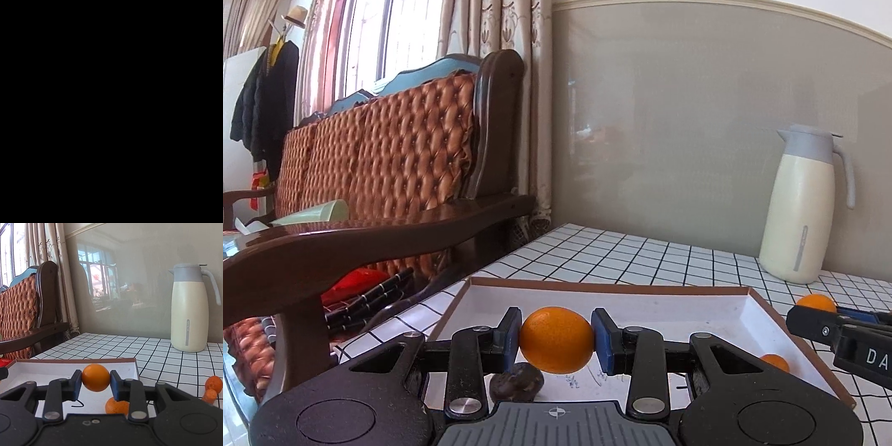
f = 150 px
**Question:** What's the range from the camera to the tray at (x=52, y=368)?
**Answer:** ~34.4 cm

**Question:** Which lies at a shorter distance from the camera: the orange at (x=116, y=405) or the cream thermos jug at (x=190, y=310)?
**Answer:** the orange

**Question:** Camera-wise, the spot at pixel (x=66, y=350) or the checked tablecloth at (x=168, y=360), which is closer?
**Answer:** the checked tablecloth at (x=168, y=360)

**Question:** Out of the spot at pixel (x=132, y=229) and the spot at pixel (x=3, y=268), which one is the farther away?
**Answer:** the spot at pixel (x=3, y=268)

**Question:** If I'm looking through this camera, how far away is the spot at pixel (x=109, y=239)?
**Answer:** ~57.1 cm

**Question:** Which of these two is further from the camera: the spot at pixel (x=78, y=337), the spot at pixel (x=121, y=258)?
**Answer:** the spot at pixel (x=78, y=337)

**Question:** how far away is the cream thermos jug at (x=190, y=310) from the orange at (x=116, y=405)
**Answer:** ~33.3 cm

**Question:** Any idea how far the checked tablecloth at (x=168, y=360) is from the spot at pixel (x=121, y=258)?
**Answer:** ~45.4 cm

